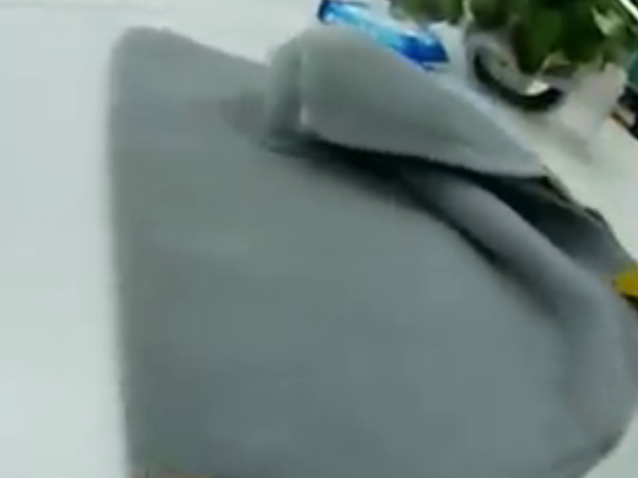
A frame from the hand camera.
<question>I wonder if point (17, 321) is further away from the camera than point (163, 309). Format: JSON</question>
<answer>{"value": false}</answer>
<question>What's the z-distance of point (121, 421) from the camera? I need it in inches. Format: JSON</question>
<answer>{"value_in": 4.8}</answer>
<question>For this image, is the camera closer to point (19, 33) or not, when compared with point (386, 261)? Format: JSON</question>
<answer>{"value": false}</answer>
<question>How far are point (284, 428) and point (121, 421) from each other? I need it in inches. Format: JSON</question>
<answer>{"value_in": 1.9}</answer>
